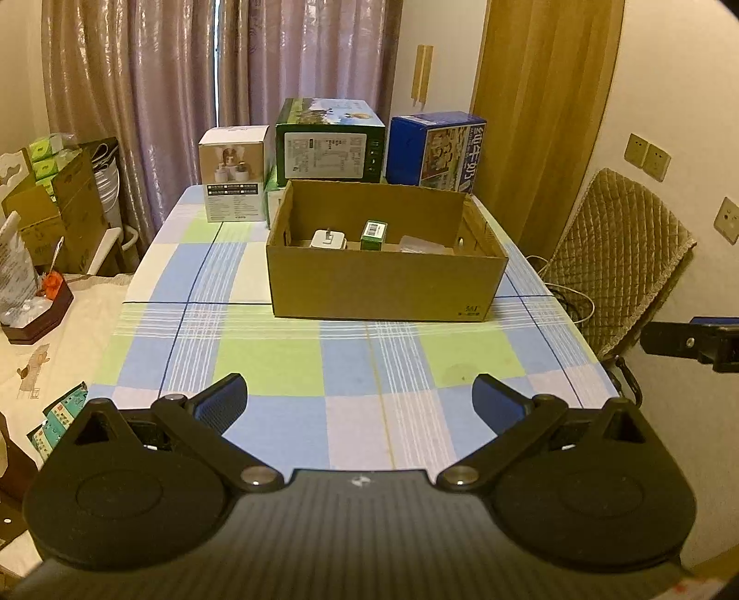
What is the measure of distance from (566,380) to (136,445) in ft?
1.83

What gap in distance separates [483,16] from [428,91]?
0.42 metres

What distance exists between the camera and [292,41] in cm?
122.6

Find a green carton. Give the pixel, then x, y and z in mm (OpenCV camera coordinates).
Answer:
[330,141], at (-55, -281, 595)

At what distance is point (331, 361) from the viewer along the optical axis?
0.47m

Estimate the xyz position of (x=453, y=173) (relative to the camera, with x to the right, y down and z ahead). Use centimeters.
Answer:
(22.6, -28.9, 78.1)

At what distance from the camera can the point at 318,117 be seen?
1.993 ft

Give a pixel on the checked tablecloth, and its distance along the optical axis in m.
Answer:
(351,365), 0.465 m

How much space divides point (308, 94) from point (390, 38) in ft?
1.55

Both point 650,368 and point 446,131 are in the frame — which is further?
point 650,368

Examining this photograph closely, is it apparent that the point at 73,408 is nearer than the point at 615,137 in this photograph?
Yes

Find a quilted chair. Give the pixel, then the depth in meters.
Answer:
[614,257], 0.824 meters

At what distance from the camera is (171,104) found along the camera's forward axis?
4.242 feet

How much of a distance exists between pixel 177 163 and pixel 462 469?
73.70 inches

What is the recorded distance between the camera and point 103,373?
390mm

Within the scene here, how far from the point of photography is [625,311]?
0.77 m

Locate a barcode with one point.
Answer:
[373,232]

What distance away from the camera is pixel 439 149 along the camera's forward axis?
682 millimetres

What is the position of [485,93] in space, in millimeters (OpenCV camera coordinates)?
(334, -534, 767)

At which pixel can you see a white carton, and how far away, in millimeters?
[234,173], 636 millimeters

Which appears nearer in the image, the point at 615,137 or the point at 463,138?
the point at 463,138

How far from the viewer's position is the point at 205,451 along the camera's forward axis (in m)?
0.07

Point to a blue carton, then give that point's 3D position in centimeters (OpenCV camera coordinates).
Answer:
(433, 150), at (15.3, -29.8, 66.8)
